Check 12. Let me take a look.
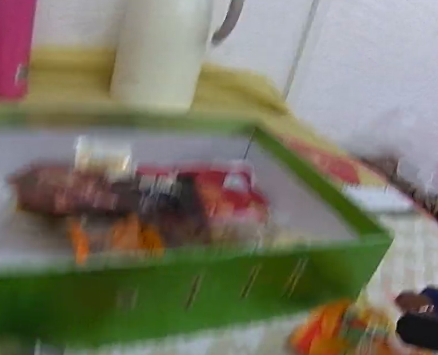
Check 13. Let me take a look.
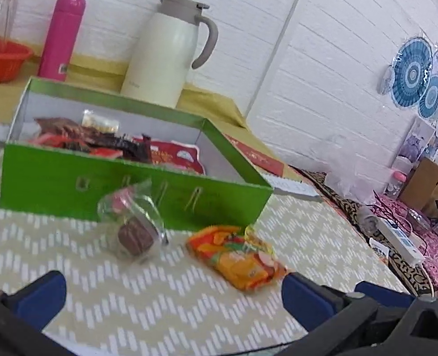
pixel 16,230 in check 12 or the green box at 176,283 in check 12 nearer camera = the green box at 176,283 in check 12
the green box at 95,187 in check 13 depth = 275mm
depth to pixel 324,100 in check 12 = 926mm
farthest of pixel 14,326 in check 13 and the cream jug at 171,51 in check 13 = the cream jug at 171,51 in check 13
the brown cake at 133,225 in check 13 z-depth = 262mm
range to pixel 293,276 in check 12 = 258mm
